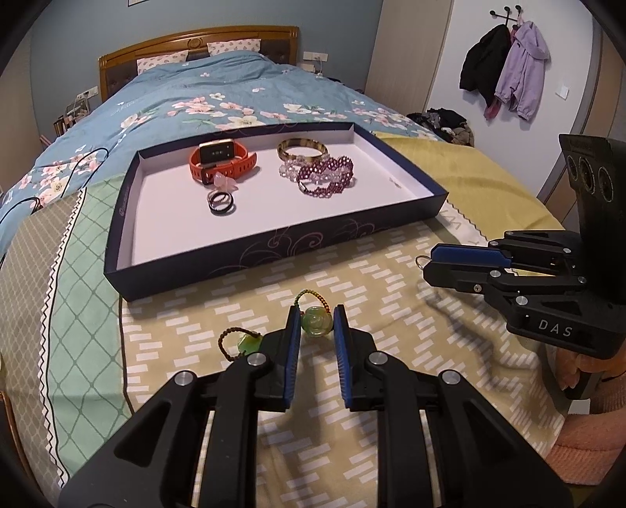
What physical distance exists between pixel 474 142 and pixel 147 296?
6.310 ft

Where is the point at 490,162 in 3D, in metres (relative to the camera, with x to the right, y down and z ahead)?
(0.399, -0.204, 0.417)

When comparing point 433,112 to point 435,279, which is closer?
point 435,279

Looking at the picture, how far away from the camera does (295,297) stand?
0.152 meters

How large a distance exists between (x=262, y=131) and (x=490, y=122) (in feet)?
5.602

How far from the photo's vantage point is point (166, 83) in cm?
88.6

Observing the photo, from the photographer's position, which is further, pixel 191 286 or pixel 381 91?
pixel 381 91

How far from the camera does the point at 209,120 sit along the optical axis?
457 mm

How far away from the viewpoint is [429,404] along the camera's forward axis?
0.207 feet

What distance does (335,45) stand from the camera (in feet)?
5.648

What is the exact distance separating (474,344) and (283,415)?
139mm

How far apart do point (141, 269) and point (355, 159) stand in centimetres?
26.7

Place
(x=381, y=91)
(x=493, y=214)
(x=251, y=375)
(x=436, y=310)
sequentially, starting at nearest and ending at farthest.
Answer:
(x=251, y=375) < (x=436, y=310) < (x=493, y=214) < (x=381, y=91)

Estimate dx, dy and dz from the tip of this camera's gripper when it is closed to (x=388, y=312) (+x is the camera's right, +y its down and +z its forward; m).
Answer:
(0.049, 0.006, 0.023)

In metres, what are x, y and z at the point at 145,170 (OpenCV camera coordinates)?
(-0.200, -0.095, 0.219)

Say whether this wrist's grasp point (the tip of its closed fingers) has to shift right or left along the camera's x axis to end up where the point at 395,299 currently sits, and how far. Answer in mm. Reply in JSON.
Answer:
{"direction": "right", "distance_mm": 56}

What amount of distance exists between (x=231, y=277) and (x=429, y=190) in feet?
0.703

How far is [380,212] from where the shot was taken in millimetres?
181

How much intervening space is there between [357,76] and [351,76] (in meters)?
0.064

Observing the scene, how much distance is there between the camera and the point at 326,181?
0.244 metres

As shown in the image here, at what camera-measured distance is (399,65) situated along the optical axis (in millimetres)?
1652

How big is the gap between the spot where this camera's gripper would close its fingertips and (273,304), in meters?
0.030

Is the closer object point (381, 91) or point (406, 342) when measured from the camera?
point (406, 342)

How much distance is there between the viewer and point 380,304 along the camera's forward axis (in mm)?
156

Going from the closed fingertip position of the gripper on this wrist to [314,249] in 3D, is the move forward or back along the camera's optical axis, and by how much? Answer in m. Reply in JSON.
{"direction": "forward", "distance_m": 0.050}

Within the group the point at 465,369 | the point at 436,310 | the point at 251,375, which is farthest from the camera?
the point at 436,310

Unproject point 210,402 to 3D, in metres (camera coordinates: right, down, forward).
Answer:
(-0.036, 0.052, 0.065)
